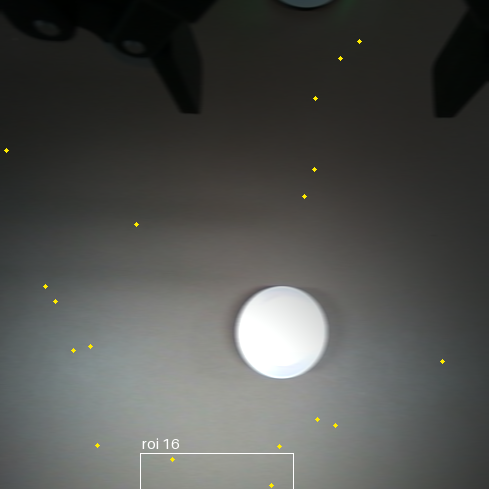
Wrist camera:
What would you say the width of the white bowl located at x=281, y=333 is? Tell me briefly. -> Maybe 12.4 centimeters.
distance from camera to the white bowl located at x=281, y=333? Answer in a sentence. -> I'd say 56.3 centimeters.
